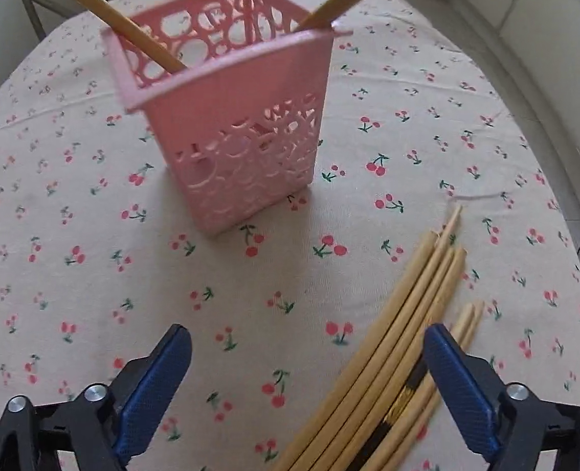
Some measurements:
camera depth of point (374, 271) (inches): 6.4
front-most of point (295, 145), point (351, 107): point (295, 145)
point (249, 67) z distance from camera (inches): 3.4
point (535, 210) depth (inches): 7.2
